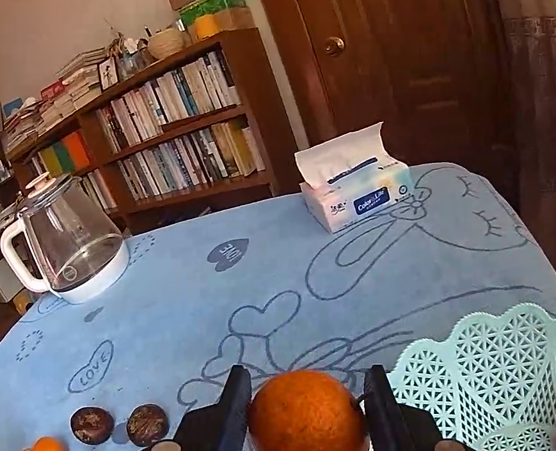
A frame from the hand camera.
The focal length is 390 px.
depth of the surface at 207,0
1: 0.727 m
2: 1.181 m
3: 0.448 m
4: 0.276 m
2
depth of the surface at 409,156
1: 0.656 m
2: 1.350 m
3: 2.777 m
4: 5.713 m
2
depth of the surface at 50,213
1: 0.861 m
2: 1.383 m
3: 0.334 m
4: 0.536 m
4
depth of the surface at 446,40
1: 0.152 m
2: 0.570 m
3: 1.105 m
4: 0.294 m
3
